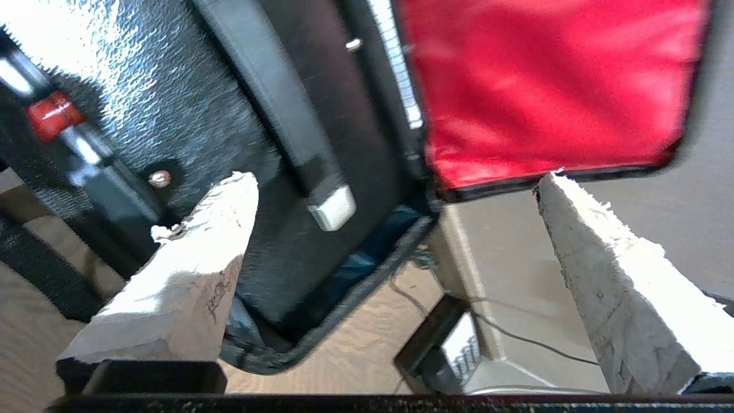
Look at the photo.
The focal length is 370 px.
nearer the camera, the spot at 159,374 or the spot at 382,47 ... the spot at 159,374
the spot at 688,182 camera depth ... 295 mm
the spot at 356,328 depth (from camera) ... 567 mm
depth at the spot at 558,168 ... 287 mm
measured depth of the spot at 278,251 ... 258 mm
